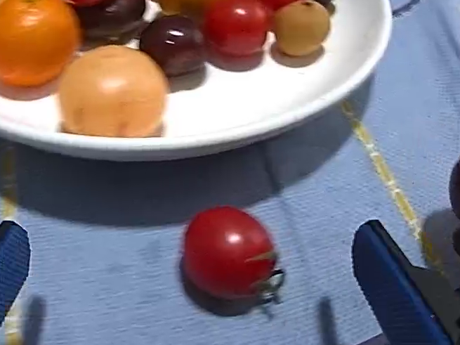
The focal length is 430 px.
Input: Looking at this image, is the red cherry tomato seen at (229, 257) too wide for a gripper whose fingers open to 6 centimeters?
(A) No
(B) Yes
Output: A
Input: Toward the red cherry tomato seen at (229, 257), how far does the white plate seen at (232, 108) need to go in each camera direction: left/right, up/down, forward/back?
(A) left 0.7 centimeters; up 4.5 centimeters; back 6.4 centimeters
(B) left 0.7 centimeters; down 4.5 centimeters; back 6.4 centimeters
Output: B
